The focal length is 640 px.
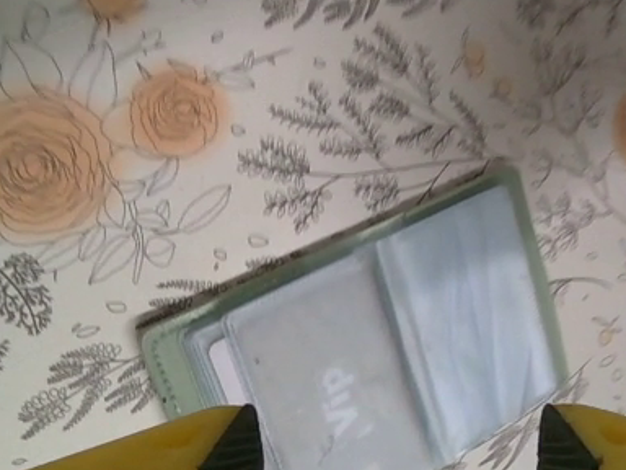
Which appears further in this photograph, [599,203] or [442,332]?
[599,203]

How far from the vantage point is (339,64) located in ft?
0.728

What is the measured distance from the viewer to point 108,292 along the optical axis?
0.649 feet

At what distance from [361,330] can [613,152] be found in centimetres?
15.6

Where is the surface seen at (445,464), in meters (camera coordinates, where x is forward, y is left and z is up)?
(0.253, -0.053, -0.091)

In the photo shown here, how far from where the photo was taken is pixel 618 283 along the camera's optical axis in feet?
0.968

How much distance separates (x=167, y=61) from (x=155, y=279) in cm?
6.7

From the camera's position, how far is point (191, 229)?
206 millimetres

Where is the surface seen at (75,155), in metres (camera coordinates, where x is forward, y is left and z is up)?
(0.190, 0.068, 0.023)

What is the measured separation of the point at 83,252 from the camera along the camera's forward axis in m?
0.194

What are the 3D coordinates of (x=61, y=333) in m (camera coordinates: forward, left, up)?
(0.194, 0.072, -0.028)

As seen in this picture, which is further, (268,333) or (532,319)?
(532,319)

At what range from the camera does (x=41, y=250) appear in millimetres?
189

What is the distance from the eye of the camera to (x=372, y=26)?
0.740 feet

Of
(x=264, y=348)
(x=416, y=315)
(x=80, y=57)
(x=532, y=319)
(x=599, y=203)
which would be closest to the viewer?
(x=80, y=57)

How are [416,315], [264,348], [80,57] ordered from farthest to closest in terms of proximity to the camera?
[416,315]
[264,348]
[80,57]

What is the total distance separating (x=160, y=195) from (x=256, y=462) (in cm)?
12.2

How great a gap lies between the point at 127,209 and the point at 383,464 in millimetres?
128

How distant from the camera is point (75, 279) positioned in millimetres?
194

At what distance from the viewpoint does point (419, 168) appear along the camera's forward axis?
0.788 ft

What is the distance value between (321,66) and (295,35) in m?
0.014

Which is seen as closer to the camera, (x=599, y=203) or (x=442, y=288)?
(x=442, y=288)

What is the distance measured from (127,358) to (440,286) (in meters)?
0.113
